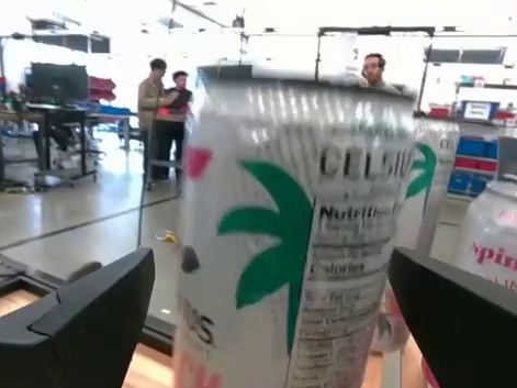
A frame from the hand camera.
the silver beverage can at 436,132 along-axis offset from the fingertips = 107 millimetres.
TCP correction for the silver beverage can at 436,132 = Right: 101 millimetres; up: 19 millimetres.
